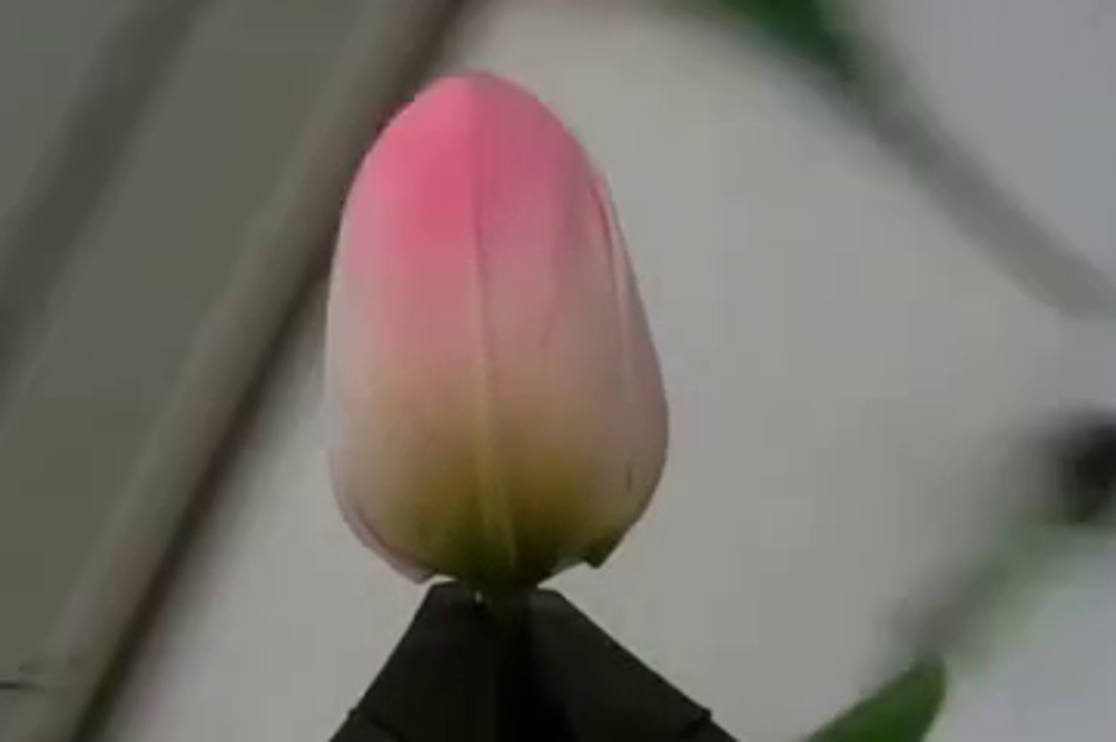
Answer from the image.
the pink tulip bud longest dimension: 5.4 centimeters
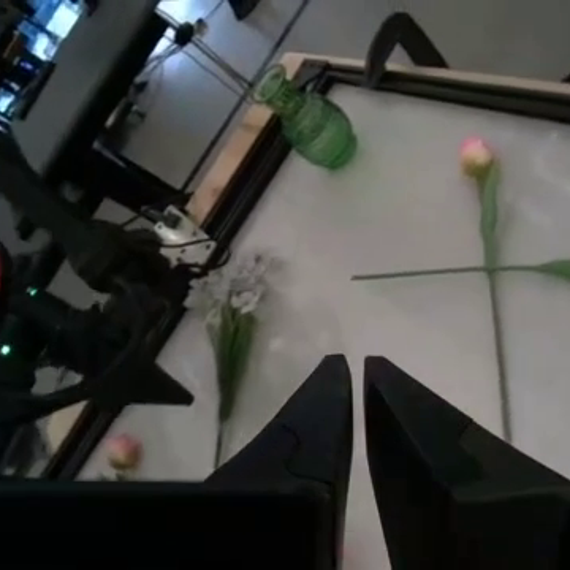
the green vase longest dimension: 13.8 centimeters
